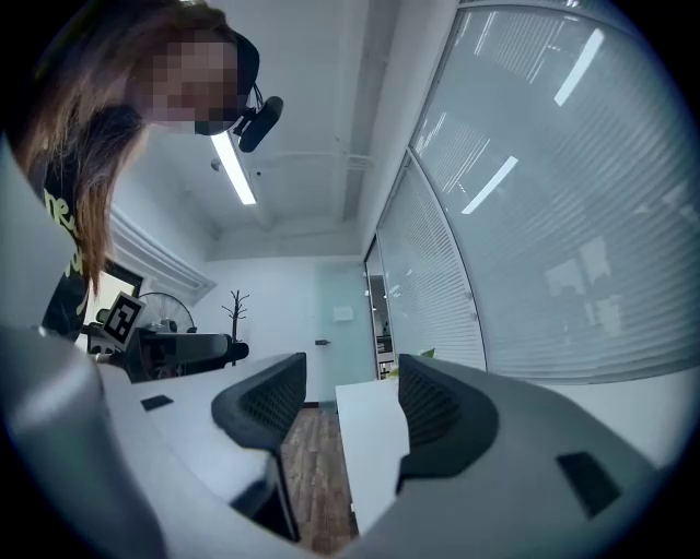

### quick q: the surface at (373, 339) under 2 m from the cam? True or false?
False

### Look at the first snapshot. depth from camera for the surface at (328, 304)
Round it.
About 2.5 m

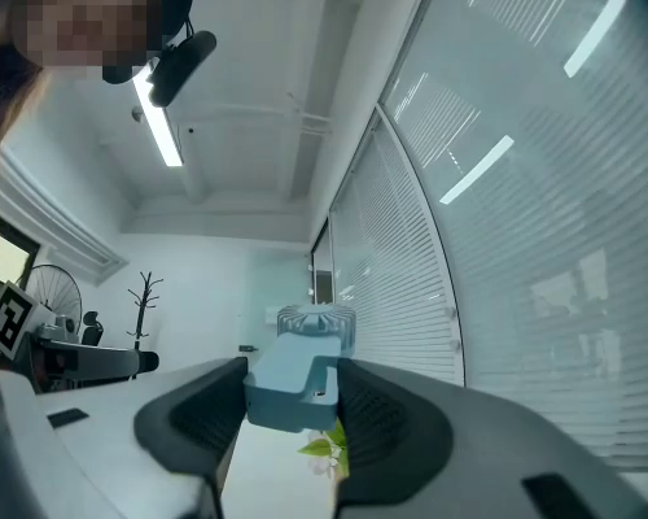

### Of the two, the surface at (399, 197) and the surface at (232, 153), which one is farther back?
The surface at (232, 153)

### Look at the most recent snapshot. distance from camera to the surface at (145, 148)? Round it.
About 1.8 m

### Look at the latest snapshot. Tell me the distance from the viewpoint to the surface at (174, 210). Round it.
About 2.5 m

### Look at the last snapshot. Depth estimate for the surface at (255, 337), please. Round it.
About 2.0 m

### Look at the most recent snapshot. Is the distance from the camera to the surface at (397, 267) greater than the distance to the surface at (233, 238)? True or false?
False

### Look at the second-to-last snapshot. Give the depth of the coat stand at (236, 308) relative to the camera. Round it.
About 1.9 m

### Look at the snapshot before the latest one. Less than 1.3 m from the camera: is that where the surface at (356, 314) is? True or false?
False

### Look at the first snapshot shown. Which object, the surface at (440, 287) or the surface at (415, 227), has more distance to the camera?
The surface at (415, 227)

